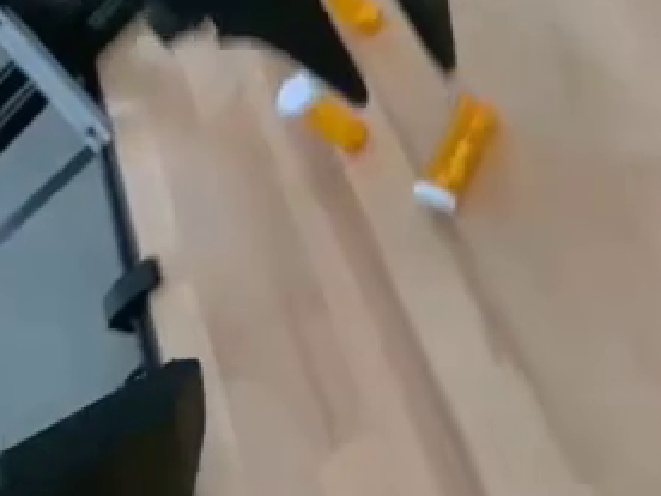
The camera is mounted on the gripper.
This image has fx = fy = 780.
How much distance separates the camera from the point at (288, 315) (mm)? Approximately 489 mm.
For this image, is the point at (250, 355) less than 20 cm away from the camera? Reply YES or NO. NO.
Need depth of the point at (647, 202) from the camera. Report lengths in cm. Approximately 36.9 cm.
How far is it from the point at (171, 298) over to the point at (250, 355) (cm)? Approximately 9.7 cm.
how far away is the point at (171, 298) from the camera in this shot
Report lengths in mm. Approximately 563 mm.
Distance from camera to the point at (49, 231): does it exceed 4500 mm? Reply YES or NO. NO.
